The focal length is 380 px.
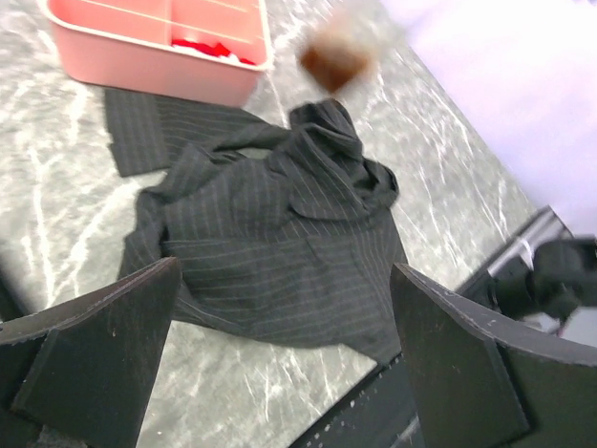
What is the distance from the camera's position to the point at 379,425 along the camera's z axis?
15.69 inches

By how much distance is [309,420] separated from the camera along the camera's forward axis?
1.228 feet

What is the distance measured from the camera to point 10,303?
0.285 metres

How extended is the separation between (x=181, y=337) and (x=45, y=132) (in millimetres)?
256

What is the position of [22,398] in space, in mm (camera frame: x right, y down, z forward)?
(-49, 31, 66)

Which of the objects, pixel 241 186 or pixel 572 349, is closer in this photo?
pixel 572 349

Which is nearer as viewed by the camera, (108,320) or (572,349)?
(572,349)

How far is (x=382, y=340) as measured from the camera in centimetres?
43.0

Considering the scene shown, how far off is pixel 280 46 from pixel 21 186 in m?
0.423

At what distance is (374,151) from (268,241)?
26.6cm

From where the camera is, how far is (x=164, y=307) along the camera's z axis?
0.133 metres

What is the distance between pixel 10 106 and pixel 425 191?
548 mm

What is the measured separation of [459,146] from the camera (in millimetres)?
691

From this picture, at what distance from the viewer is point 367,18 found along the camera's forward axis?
29.44 inches

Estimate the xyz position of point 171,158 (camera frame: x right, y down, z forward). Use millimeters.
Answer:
(-143, -74, 420)

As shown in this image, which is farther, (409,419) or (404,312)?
(409,419)

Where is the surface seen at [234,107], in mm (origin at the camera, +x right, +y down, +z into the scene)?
(-85, -155, 497)

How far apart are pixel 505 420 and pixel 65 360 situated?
87 millimetres

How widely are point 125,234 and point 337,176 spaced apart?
226mm

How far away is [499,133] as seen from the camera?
2.401 ft

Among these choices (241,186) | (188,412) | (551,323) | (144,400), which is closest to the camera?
(144,400)

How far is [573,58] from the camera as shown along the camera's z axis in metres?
0.603

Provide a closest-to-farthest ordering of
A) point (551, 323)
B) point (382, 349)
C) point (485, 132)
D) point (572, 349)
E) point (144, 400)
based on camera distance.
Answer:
1. point (572, 349)
2. point (144, 400)
3. point (382, 349)
4. point (551, 323)
5. point (485, 132)
